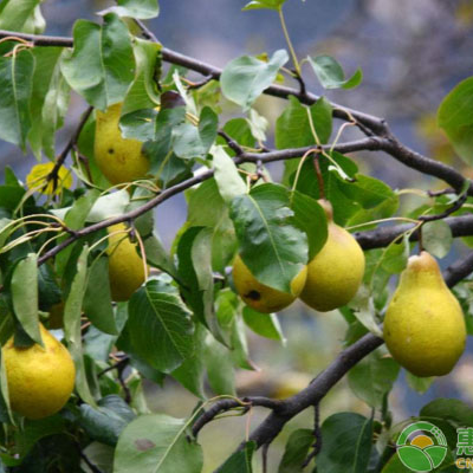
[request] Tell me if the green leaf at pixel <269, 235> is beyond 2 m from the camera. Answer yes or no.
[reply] no
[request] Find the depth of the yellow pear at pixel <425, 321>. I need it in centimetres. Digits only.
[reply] 104.3
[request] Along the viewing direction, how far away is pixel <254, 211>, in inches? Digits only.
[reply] 36.7
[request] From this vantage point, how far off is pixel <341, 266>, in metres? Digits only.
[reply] 0.999
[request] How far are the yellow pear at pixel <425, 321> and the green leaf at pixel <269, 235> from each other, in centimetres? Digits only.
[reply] 18.1
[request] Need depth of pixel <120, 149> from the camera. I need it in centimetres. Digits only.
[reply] 108.5
